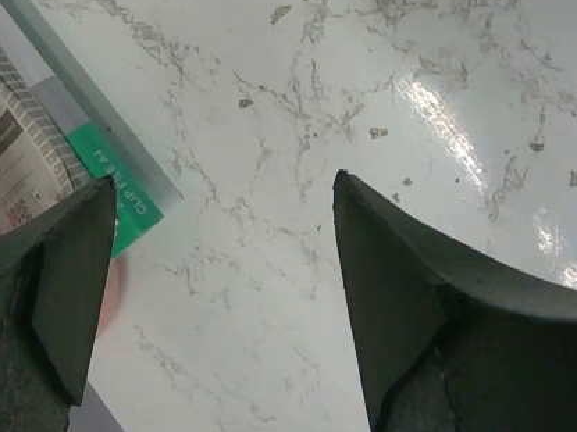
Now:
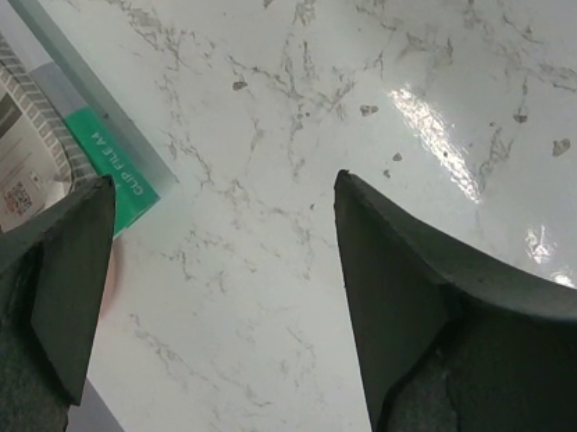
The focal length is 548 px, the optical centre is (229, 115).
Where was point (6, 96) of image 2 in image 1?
[6, 112]
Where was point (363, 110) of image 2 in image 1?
[372, 133]
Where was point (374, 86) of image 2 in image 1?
[385, 109]
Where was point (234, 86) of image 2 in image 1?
[239, 104]
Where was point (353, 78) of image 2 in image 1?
[363, 100]
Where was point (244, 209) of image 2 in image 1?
[249, 227]
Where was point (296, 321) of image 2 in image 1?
[302, 340]
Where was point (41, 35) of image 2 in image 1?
[42, 45]
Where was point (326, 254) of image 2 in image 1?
[332, 276]
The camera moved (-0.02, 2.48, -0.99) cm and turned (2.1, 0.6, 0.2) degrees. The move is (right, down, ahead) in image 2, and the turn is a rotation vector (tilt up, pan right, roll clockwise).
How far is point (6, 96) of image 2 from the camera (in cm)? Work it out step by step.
Same point in image 1: (6, 112)
Lens distortion: small
With the camera's turn undone = (6, 112) rotated by (-2.1, -0.6, -0.2) degrees = (-1, 133)
Parallax in y = 133 - 96 = 37 px
Pixels from centre = 133 - 115 = 18 px
Depth = (focal length · move down - pixels from centre · move ahead) / parallax = (548 · 2.48 - 18 · (-0.99)) / 37 = (1359.04 - (-17.82)) / 37 = 1376.86 / 37 = 37.2 cm
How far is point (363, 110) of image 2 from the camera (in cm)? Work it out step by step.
Same point in image 1: (372, 133)
Lens distortion: small
With the camera's turn undone = (372, 133) rotated by (-2.1, -0.6, -0.2) degrees = (366, 153)
Parallax in y = 153 - 110 = 43 px
Pixels from centre = 153 - 115 = 38 px
Depth = (focal length · move down - pixels from centre · move ahead) / parallax = (548 · 2.48 - 38 · (-0.99)) / 43 = (1359.04 - (-37.62)) / 43 = 1396.66 / 43 = 32.5 cm
